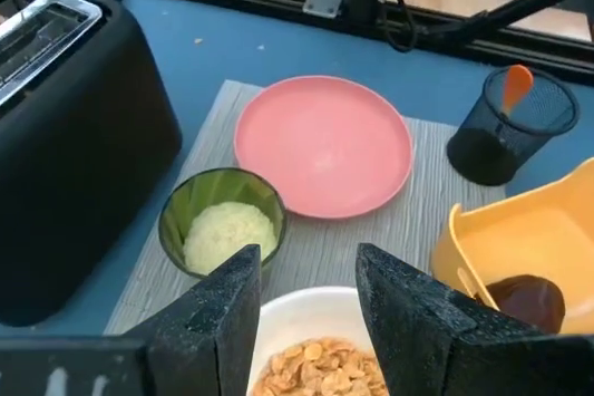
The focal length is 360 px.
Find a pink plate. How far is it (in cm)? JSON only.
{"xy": [322, 137], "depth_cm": 43.3}
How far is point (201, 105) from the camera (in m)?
0.46
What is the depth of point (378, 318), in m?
0.09
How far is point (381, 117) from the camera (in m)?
0.44
